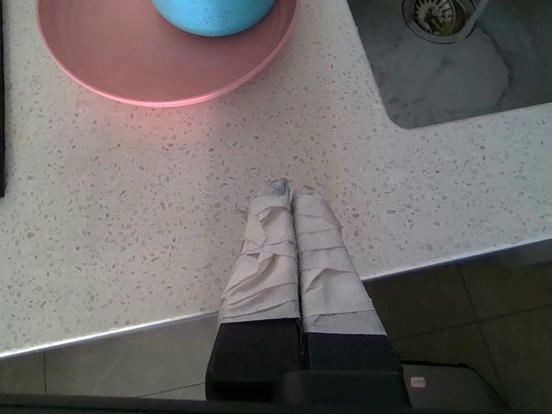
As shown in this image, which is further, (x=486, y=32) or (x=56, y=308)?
(x=486, y=32)

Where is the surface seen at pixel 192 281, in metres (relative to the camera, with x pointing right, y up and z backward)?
(-0.058, -0.052, -0.255)

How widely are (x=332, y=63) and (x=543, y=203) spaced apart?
0.625 feet

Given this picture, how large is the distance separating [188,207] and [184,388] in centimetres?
99.1

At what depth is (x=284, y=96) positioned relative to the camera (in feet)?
0.983

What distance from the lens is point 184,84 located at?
286 millimetres

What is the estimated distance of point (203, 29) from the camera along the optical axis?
11.31 inches

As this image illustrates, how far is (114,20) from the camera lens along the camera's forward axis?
0.303 meters

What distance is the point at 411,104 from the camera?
305mm

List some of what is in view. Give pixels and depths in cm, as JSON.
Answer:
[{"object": "plate", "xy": [140, 63], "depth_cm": 29.2}]

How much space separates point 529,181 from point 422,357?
97.6 cm

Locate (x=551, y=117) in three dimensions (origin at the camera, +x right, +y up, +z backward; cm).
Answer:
(21.5, 7.0, -30.7)

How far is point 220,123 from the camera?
290 millimetres

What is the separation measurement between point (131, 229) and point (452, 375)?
1.111m

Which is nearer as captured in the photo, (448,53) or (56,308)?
(56,308)

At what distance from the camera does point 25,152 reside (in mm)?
274

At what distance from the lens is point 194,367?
109.6cm
